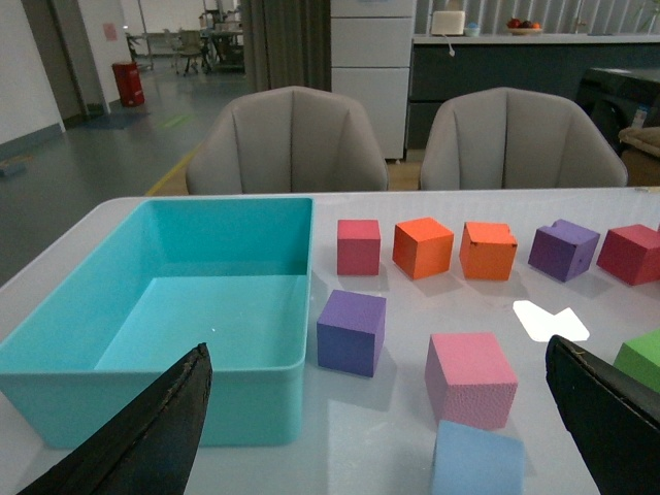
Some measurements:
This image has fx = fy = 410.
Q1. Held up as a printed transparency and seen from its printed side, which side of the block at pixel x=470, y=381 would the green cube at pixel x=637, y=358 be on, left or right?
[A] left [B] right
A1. [B] right

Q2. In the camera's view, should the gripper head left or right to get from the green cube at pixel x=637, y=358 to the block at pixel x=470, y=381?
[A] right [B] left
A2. [B] left

